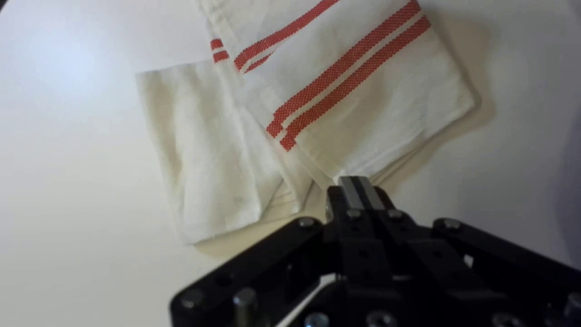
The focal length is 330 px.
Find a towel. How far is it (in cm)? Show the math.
Pixel: (329, 87)
Endpoints: (152, 133), (445, 49)
Apparent size = sqrt((445 - 152)^2 + (133 - 49)^2) = 305 px
Real size: about 24.5 cm
Distance = focal length * real size / apparent size = 330 * 24.5 / 305 = 26.5 cm
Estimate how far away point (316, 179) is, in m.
0.26
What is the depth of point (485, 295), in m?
0.08
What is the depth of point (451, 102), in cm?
25.3
